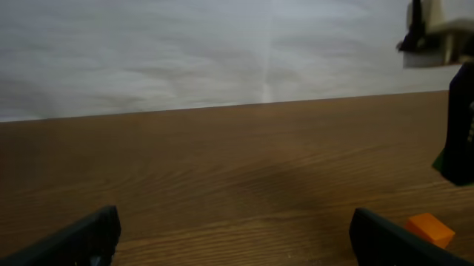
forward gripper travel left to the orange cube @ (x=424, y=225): 104 millimetres
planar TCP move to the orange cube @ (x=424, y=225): 176 millimetres to the right; 105 millimetres down
